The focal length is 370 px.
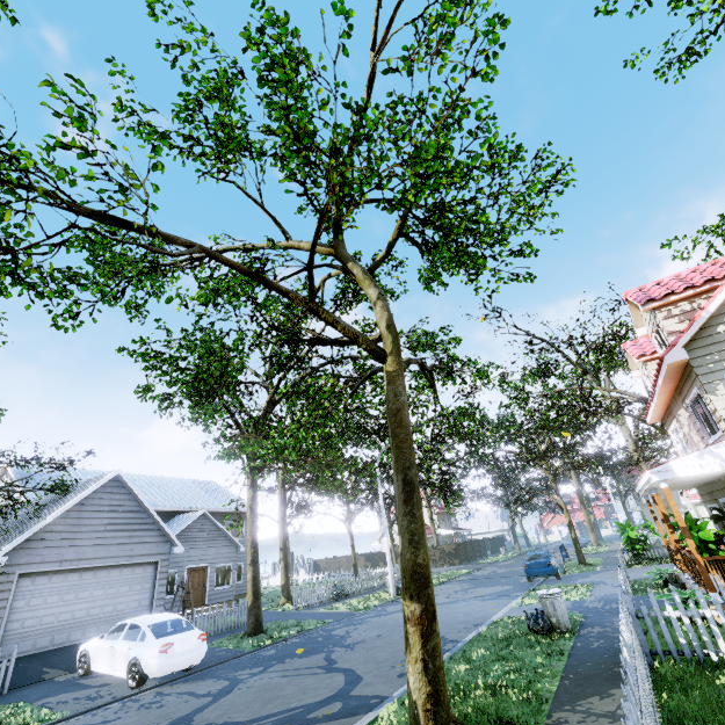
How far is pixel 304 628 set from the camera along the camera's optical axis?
604 inches

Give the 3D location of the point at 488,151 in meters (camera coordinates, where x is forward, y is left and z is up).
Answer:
(9.28, -3.17, 5.32)

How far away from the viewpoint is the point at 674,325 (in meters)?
11.3

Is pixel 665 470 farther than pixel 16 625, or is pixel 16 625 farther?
pixel 16 625

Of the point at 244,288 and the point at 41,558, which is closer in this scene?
the point at 244,288

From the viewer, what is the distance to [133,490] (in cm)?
1641

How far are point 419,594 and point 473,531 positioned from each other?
68.1 m

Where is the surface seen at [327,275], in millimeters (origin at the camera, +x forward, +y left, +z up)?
(12441, 1178, 2953)

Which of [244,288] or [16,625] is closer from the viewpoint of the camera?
[244,288]

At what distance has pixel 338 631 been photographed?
14.1 meters

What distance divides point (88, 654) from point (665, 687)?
14.5 metres

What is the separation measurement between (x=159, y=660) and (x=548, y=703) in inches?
372

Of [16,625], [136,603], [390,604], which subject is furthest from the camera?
[390,604]

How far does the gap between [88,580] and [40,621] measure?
1.69m

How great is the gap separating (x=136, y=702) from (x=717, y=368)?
1696 cm

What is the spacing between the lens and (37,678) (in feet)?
37.2

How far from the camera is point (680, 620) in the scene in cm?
947

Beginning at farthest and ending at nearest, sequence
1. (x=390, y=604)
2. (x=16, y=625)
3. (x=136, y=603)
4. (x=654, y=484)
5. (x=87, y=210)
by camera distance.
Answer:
1. (x=390, y=604)
2. (x=136, y=603)
3. (x=16, y=625)
4. (x=654, y=484)
5. (x=87, y=210)

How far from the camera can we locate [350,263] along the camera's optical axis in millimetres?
9255

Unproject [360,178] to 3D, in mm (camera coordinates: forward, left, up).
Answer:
(6444, 45, 3233)

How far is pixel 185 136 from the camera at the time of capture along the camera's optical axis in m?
9.20

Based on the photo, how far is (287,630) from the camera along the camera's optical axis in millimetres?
14740

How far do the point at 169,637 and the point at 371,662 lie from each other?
569 cm
